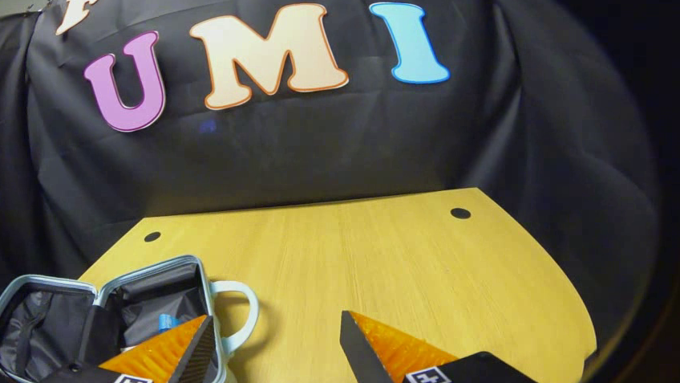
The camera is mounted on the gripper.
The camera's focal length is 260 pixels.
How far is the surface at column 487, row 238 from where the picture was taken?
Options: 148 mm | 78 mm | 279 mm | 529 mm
529 mm
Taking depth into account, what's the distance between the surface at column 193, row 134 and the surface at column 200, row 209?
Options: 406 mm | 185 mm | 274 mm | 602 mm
274 mm
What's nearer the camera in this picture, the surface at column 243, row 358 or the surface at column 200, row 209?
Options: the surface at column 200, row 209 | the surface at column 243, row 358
the surface at column 243, row 358
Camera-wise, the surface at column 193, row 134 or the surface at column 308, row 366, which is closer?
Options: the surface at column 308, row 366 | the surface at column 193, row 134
the surface at column 308, row 366
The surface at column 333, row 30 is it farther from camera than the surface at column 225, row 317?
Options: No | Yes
Yes
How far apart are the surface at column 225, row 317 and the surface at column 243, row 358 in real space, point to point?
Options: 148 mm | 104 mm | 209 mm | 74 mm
104 mm
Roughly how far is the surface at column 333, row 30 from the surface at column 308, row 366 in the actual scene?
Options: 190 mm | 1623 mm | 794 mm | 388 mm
794 mm
